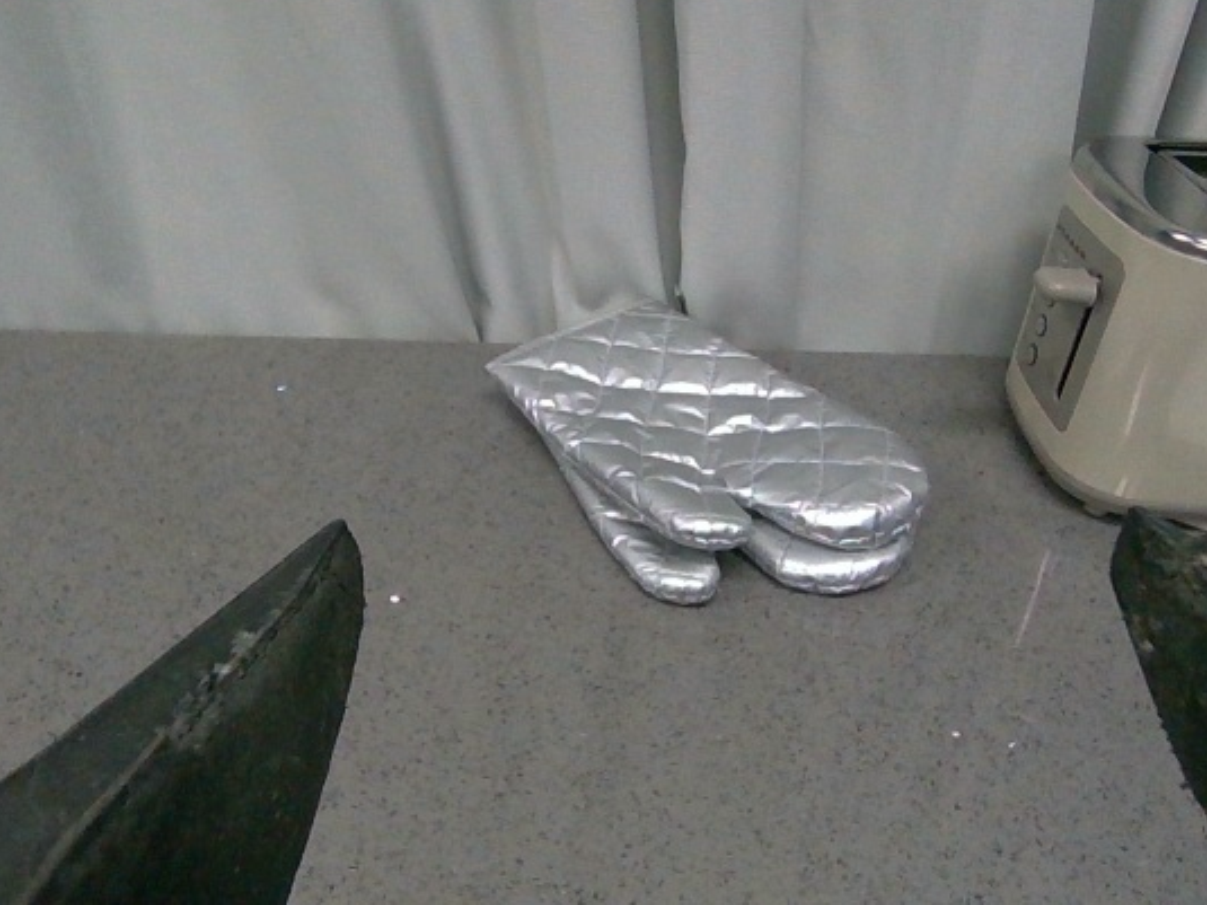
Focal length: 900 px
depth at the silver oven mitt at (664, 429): 54.9 cm
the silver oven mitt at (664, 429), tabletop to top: 5.0 cm
